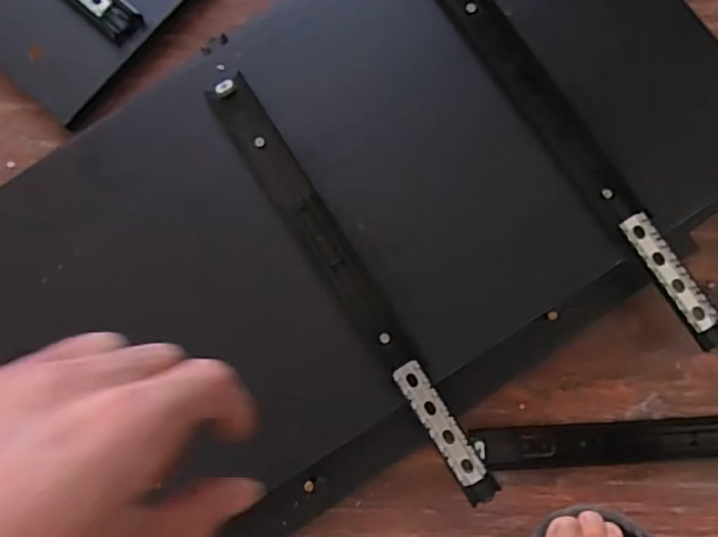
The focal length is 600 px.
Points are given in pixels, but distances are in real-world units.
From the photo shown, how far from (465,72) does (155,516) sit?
0.413 m

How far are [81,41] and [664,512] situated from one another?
650 millimetres

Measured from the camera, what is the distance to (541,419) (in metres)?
0.505

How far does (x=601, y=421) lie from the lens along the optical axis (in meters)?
0.505

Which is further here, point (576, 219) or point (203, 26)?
point (203, 26)

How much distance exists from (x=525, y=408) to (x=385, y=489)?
0.448 ft

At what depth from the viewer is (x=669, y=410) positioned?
0.499m

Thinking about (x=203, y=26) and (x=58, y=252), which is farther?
(x=203, y=26)

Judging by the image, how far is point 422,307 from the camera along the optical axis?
478mm

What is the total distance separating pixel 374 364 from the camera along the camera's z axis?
1.538ft

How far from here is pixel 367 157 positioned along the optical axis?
0.497m

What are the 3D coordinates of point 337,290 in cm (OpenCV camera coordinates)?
(-1.7, 1.7, 47.6)

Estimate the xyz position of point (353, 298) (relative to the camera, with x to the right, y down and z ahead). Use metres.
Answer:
(-0.004, 0.023, 0.476)

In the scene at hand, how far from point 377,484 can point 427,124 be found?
0.304 m

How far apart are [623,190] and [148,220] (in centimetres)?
40.4

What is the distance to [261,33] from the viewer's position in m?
0.513

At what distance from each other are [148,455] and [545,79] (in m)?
0.426

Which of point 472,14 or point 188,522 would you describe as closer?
point 188,522

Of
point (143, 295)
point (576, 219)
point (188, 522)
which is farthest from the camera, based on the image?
point (143, 295)

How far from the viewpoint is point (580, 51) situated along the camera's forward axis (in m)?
0.490

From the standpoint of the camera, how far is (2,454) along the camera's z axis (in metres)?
0.178

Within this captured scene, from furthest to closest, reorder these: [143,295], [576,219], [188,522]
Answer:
1. [143,295]
2. [576,219]
3. [188,522]

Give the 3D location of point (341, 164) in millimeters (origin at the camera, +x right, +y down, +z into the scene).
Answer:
(-14, -85, 494)
